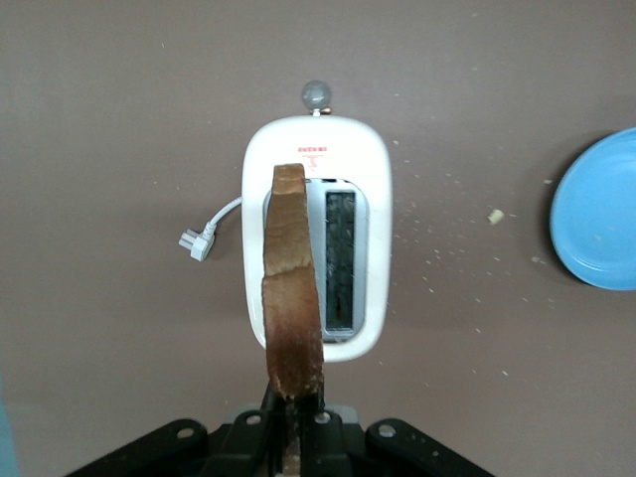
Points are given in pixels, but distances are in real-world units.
- The point at (217, 403) and the point at (65, 411): distance?
- 0.228m
- What's nearer the camera in this picture, the point at (241, 24) or the slice?
- the slice
